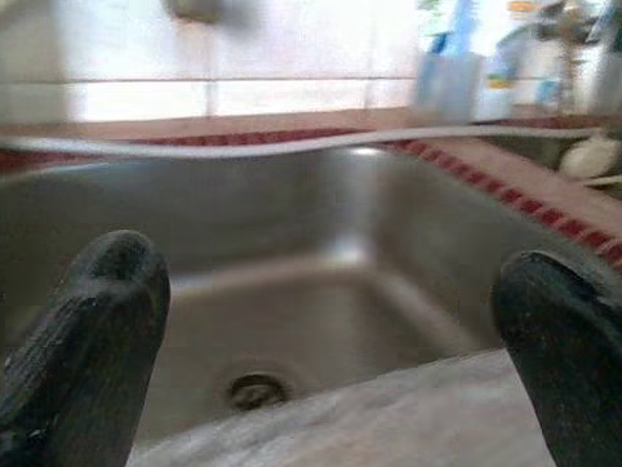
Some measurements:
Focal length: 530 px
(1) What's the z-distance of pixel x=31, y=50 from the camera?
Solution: 44 centimetres
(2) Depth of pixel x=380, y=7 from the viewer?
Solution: 57 centimetres
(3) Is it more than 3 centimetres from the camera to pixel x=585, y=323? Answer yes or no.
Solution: Yes
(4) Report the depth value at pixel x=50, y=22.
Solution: 44 centimetres
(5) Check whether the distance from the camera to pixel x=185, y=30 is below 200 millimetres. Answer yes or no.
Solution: No
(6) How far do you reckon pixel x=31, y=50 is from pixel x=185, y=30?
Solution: 13 centimetres
